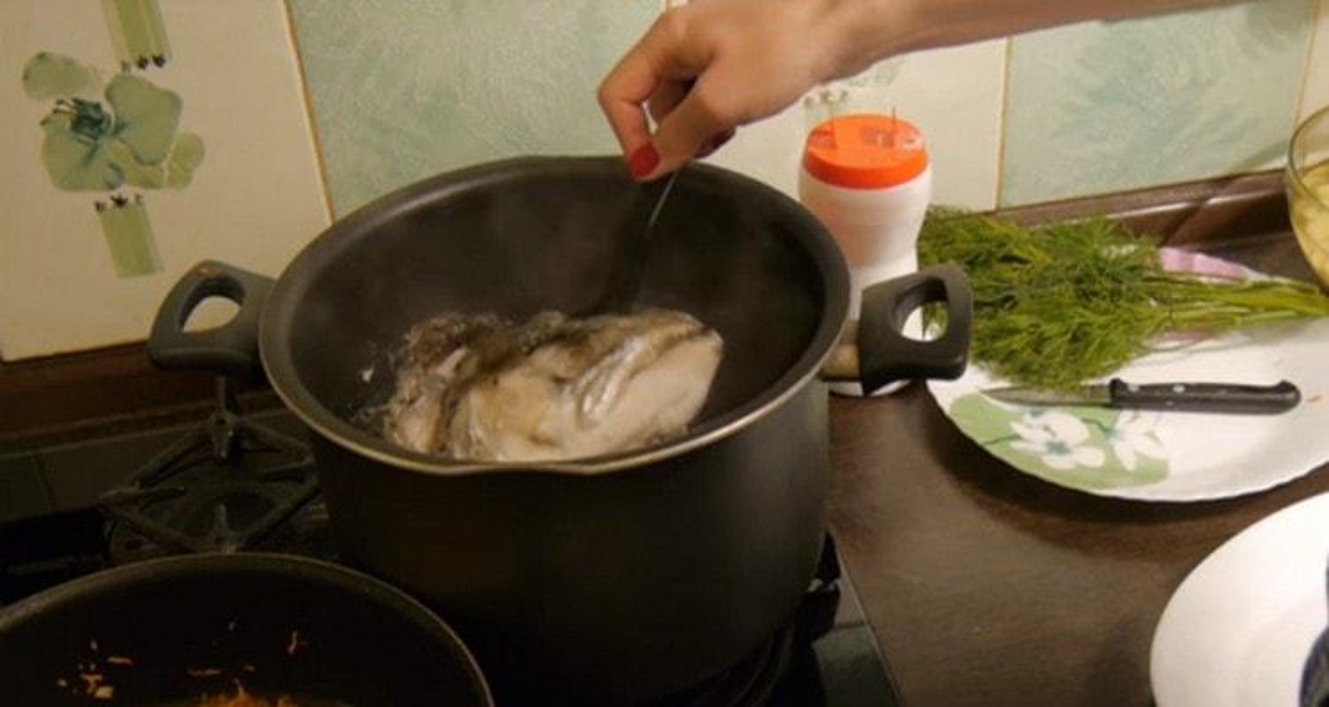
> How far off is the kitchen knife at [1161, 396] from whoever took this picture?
approximately 123.8 cm
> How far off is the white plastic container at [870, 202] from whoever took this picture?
approximately 121.9 cm
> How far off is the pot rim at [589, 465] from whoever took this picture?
approximately 95.6 cm
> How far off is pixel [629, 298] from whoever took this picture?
approximately 119.2 cm
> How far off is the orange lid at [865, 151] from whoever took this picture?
approximately 122.9 cm
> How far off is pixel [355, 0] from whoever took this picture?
approximately 120.6 cm
